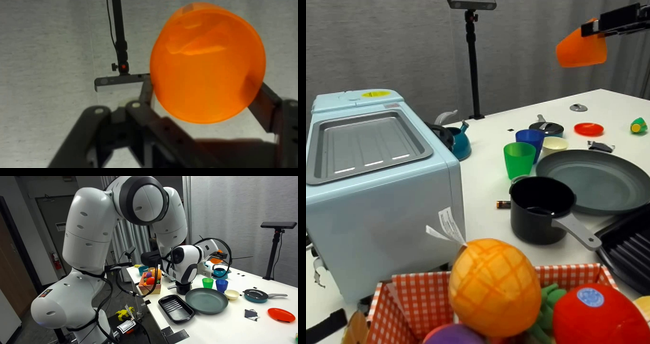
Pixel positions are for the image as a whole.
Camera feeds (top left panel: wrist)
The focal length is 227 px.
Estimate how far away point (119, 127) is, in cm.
11.4
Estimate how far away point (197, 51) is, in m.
0.154
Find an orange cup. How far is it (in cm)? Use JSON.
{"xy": [208, 83], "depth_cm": 16.3}
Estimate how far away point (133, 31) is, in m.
1.049
